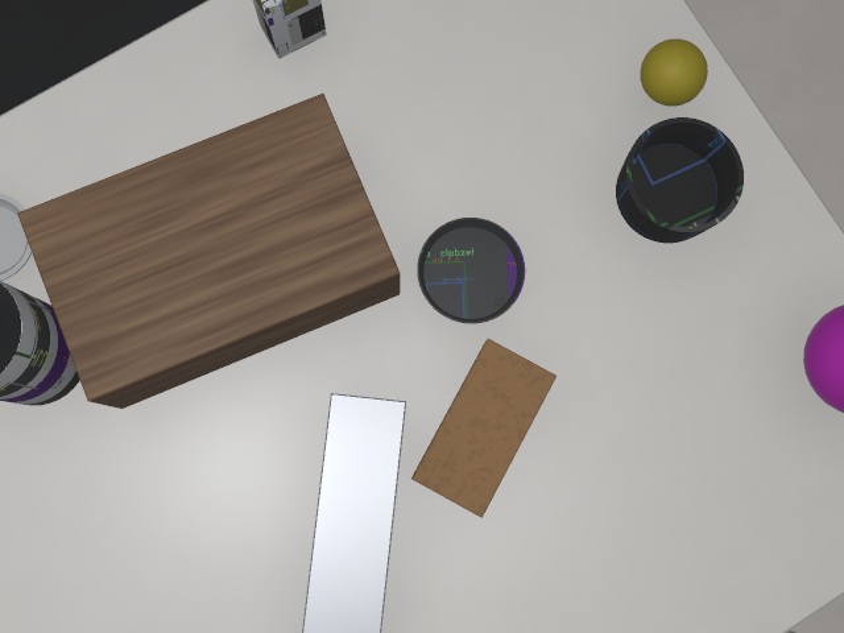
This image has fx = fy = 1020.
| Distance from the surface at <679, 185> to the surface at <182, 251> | 29.8 cm |
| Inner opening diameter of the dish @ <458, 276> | 6.2 cm |
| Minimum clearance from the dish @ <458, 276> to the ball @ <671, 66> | 12.1 cm |
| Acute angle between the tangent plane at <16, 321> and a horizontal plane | 90° |
